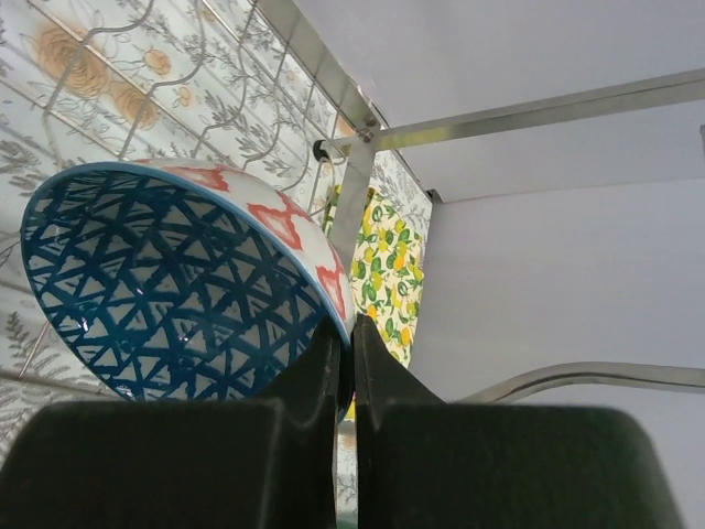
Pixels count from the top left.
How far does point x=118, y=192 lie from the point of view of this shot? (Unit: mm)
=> Close to 138 millimetres.
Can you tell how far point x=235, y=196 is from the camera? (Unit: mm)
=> Depth: 110 millimetres.
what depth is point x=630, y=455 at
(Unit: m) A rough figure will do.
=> Estimated at 0.03 metres.
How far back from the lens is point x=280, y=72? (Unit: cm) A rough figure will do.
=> Point x=280, y=72 sits about 40 centimetres away.
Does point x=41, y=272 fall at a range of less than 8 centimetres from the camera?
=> no
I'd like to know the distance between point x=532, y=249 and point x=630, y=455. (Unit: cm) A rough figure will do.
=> Around 65 centimetres.
